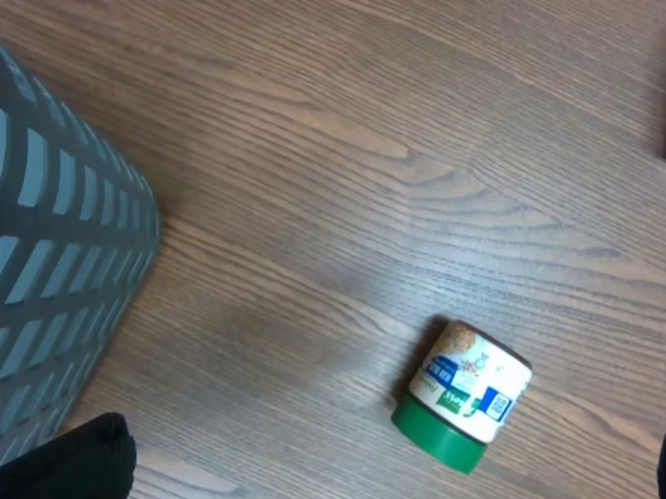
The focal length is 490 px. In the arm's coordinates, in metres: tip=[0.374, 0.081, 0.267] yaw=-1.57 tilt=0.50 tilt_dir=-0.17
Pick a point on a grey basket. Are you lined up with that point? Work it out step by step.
Grey basket: at (24, 216)
Spot straight below the gripper: (334, 326)
Offset right in the picture ~ -0.102 m
Offset up in the picture ~ 0.051 m
Picture right, in the arm's axes = (cos(yaw), sin(yaw)) = (cos(-1.57), sin(-1.57)) = (0.001, -1.000)
Picture up, in the arm's axes = (-sin(yaw), cos(yaw)) = (1.000, 0.001)
Move = offset right * picture right + offset up * picture up = -0.102 * (0.001, -1.000) + 0.051 * (1.000, 0.001) = (0.051, 0.102) m
Target = tip + move = (0.374, 0.081) + (0.051, 0.102) = (0.425, 0.183) m
Distance to move = sqrt(0.051**2 + 0.102**2) = 0.114 m
Lined up (within 0.02 m)? 0.114 >= 0.02, so no
